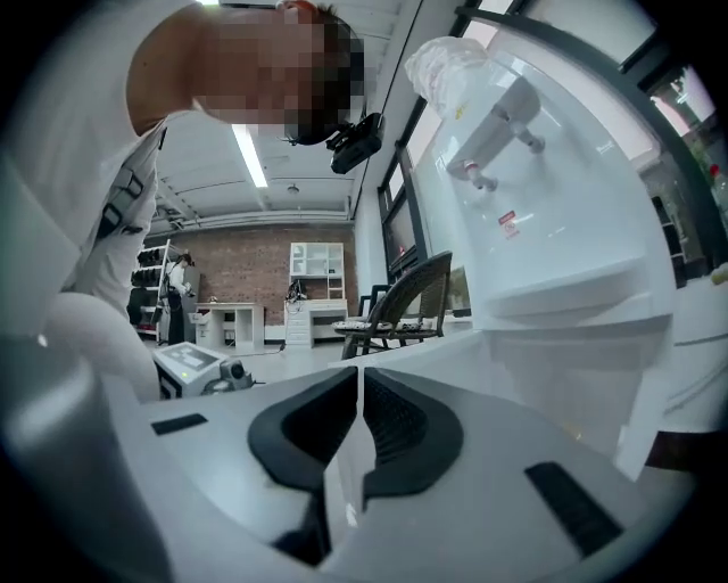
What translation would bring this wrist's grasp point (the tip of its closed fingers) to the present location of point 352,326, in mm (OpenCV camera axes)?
(-31, 84, 435)

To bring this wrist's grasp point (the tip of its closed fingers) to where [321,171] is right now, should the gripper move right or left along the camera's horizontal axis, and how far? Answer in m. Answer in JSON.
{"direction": "left", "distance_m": 0.720}

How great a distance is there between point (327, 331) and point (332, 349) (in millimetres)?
730

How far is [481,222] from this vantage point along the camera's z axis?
277mm

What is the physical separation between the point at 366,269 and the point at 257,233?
2.59 meters

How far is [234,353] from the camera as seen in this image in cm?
199.4

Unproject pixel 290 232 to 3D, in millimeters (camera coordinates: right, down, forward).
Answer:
(-1573, -1089, 3439)

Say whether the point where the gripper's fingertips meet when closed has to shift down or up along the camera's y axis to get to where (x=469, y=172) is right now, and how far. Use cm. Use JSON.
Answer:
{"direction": "up", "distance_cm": 24.5}

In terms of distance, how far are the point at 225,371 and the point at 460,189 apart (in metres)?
0.48

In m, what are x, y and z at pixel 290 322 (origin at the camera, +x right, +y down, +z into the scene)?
(-1.126, 0.603, 2.481)

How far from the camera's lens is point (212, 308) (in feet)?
7.83

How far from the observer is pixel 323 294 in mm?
3277

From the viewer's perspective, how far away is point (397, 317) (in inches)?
19.29

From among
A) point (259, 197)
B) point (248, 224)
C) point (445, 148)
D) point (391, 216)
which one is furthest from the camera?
point (248, 224)

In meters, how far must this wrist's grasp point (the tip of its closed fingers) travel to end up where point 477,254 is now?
0.29

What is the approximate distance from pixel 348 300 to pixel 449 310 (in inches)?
87.79

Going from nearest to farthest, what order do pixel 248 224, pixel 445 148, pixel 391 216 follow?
1. pixel 445 148
2. pixel 391 216
3. pixel 248 224

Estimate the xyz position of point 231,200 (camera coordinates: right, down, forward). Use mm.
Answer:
(-2768, -1727, 2853)

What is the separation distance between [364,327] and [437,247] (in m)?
1.22

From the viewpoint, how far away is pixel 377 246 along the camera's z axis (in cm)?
251.9

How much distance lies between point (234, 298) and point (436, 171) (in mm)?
3861

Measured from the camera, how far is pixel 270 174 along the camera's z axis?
96.86 inches

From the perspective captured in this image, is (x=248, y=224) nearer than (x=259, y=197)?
No

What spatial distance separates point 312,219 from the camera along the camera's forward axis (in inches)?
133.77

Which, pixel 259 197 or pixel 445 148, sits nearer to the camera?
pixel 445 148

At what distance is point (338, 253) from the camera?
3325mm

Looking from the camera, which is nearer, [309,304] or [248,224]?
[309,304]
